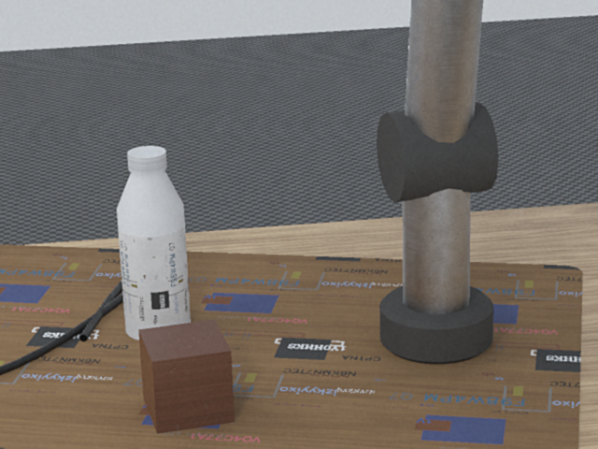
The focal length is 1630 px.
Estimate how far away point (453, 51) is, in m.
1.156
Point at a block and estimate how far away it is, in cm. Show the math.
Position in the image: (186, 376)
Edge pixels: (180, 323), (194, 427)
Size in pixels = √((194 - 180)² + (427 - 323)²) = 105 px
Real size ≈ 7.8 cm
Distance from the camera = focal length · real size / size in pixels = 1630 · 7.8 / 105 = 121.1 cm
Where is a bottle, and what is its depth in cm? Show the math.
Position in the image: (152, 245)
Edge pixels: (120, 244), (185, 240)
Size in pixels = √((185 - 120)² + (244 - 240)²) = 65 px
Real size ≈ 5.1 cm
Distance from the camera = focal length · real size / size in pixels = 1630 · 5.1 / 65 = 127.9 cm
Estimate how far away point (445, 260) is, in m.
1.231
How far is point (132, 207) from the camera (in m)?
1.265
